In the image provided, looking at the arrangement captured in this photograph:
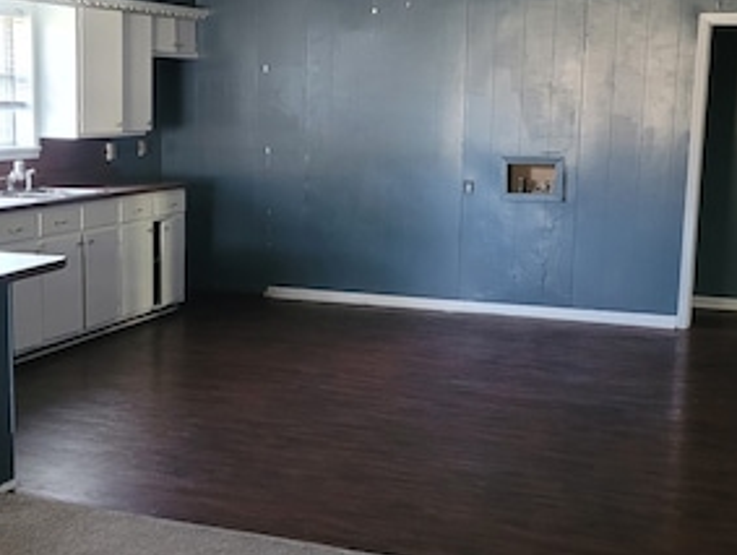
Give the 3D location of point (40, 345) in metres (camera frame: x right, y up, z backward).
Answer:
(-1.85, -0.38, -6.56)

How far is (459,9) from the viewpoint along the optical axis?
810 centimetres

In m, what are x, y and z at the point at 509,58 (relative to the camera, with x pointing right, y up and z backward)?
(0.93, 1.46, -8.05)

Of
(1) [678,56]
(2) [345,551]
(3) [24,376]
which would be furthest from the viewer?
(1) [678,56]

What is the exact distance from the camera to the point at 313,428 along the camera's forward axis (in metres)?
5.36

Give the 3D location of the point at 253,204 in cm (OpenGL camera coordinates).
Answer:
(-85, 54, -875)

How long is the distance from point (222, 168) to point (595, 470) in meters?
4.64

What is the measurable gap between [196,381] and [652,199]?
11.3 feet

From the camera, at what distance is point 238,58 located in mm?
8629

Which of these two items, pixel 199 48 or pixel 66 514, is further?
pixel 199 48

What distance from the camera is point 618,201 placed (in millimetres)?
7998

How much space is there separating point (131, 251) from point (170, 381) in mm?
1668

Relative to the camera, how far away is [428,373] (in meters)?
6.48

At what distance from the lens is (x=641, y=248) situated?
26.3 feet

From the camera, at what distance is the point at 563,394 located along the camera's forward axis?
612cm

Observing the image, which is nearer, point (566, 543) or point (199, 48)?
point (566, 543)

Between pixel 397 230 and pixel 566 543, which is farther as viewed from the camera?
pixel 397 230

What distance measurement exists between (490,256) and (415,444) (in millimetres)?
3279

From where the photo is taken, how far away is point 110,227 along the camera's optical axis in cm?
728

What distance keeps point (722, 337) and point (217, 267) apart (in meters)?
3.58

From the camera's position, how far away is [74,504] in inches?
167

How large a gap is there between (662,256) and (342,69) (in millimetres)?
2522

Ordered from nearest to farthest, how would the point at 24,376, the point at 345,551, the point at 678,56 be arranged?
the point at 345,551 → the point at 24,376 → the point at 678,56
